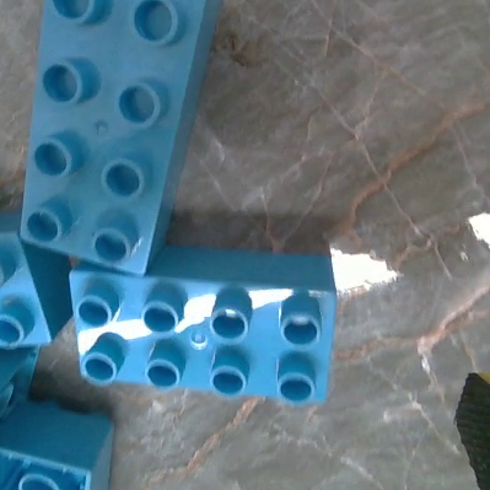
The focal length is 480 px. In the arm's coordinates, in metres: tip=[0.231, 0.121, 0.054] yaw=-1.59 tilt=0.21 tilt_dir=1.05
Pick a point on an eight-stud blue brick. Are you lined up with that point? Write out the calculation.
Eight-stud blue brick: at (205, 335)
Going straight down, the gripper lands at: (236, 339)
Error right in the image ≈ -0.008 m
Error up in the image ≈ -0.001 m
Image right, in the arm's axes = (cos(yaw), sin(yaw)) = (cos(-1.59), sin(-1.59)) = (-0.019, -1.000)
Image up, in the arm's axes = (-sin(yaw), cos(yaw)) = (1.000, -0.019)
Move = error right · image right + error up · image up = -0.008 · (-0.019, -1.000) + (-0.001) · (1.000, -0.019) = (-0.001, 0.008) m
Goal = tip + move = (0.231, 0.121) + (-0.001, 0.008) = (0.230, 0.129) m
Length of the move = √((-0.001)² + 0.008²) = 0.008 m
Lined up (within 0.02 m)? 0.008 < 0.02, so yes
